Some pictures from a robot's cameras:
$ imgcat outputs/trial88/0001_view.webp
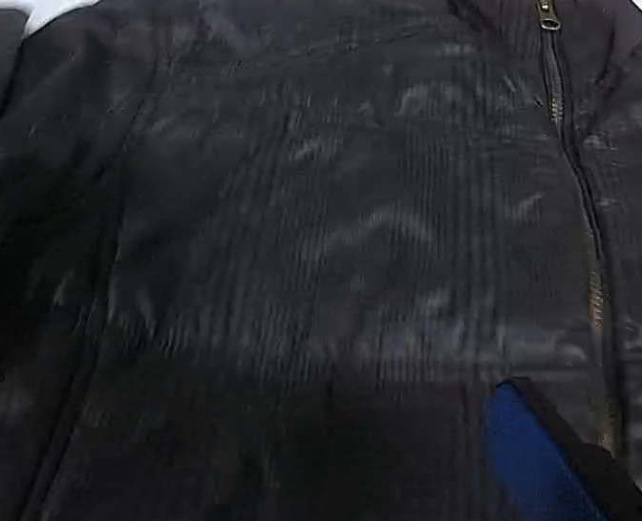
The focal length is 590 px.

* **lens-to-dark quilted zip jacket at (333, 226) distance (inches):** 8.4
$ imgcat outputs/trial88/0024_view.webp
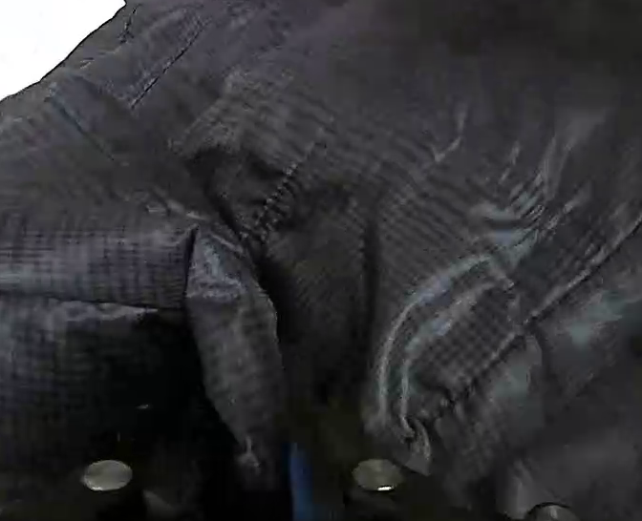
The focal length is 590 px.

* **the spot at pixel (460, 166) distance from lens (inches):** 6.4
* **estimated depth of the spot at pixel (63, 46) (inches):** 12.9
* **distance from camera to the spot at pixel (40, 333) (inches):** 4.3
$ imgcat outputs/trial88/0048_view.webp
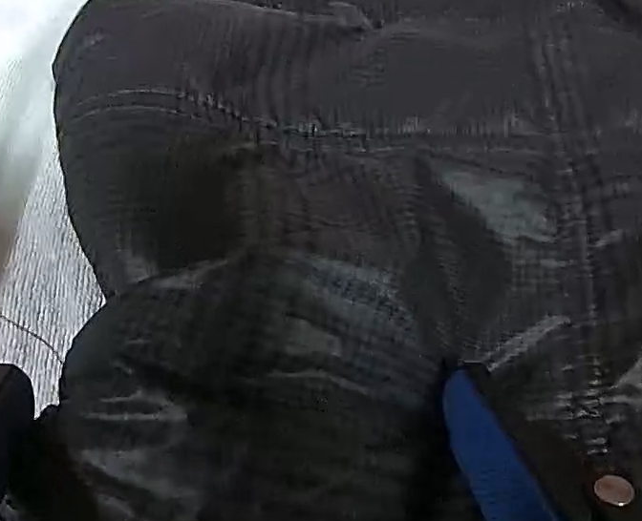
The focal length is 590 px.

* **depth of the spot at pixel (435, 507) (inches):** 4.2
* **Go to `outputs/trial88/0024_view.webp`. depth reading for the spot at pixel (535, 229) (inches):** 5.7
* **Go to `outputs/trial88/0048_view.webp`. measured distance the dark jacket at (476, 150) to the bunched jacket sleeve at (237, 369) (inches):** 3.6
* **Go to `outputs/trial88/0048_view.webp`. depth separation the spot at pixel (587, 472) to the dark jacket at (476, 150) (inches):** 2.9
